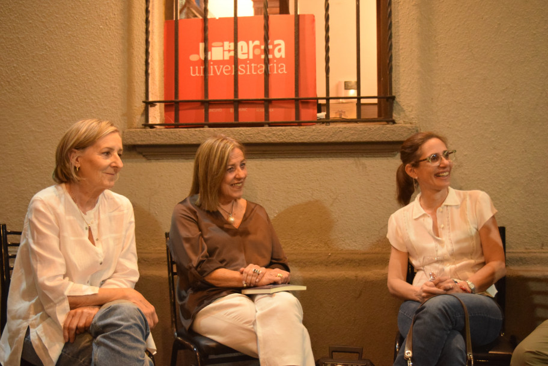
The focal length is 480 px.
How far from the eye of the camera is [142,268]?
344 cm

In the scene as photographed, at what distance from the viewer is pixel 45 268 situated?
2.26 metres

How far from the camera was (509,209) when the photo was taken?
3316 mm

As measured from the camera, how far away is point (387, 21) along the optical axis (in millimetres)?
3518

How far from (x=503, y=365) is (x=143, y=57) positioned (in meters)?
3.05

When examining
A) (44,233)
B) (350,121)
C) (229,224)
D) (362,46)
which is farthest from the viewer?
(362,46)

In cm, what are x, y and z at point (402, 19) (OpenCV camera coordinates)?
(92, -117, 345)

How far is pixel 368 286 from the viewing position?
3.30 meters

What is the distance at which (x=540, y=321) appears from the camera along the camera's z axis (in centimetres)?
315

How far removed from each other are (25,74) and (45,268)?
1.93 metres

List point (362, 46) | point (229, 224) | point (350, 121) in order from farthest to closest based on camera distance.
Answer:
1. point (362, 46)
2. point (350, 121)
3. point (229, 224)

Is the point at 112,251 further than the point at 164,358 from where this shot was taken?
No

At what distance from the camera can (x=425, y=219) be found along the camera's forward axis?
2.92 meters

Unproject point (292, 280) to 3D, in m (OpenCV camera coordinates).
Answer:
(0.13, 0.67, 3.35)

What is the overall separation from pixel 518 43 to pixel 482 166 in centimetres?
89

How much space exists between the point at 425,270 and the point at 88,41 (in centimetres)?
283

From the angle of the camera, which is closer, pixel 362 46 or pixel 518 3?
pixel 518 3

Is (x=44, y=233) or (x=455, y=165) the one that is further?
(x=455, y=165)

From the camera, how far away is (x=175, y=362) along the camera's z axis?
287 cm

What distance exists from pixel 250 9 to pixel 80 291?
103 inches

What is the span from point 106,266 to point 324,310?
4.96 feet

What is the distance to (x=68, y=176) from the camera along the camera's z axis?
2.50m

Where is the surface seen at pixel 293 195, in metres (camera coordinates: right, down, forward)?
(0.14, 0.09, 3.46)
